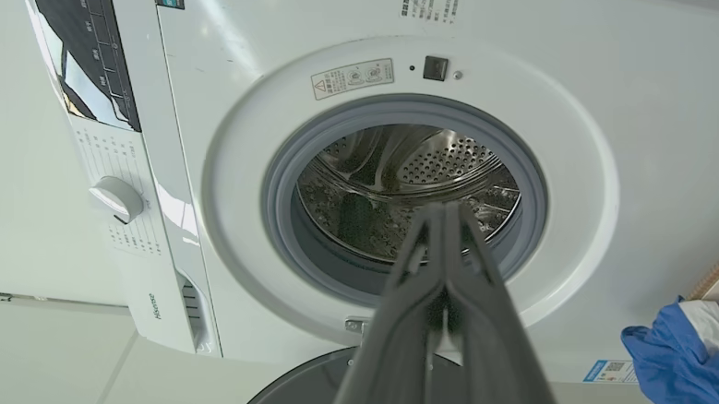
From the camera's viewpoint, the closer of pixel [677, 4] and pixel [301, 91] is pixel [677, 4].
Measured from the camera, pixel [685, 89] is 39.5 centimetres away.
The distance between the lens and pixel [233, 103] is 46.4 centimetres.
Relative to the camera, pixel [605, 111] sits at a depth of 41.7 centimetres.
The camera sees pixel [667, 61] at a depth of 38.1 centimetres.
